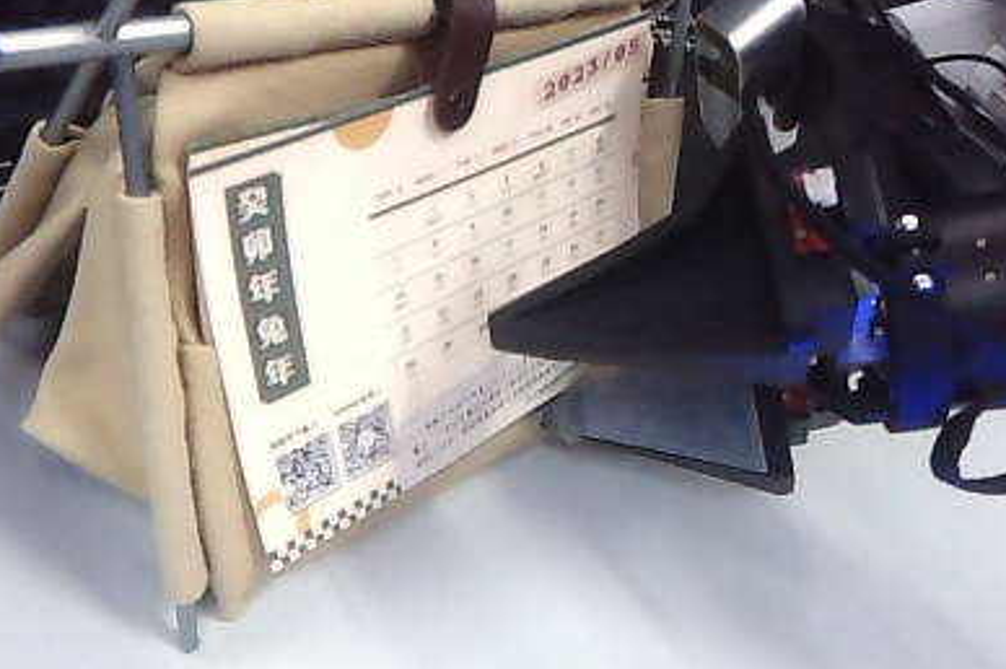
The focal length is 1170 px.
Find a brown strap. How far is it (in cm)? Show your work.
Location: (462, 37)
Edge pixels: (430, 51), (492, 45)
Apparent size = sqrt((492 - 430)^2 + (51 - 45)^2) = 62 px
Actual size ≈ 1.6 cm
Depth = focal length * actual size / apparent size = 1170 * 1.6 / 62 = 30.2 cm
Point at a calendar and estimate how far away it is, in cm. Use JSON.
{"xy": [366, 239], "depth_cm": 31.0}
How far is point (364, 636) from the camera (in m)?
0.335
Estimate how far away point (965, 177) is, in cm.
59.0
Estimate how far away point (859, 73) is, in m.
0.681
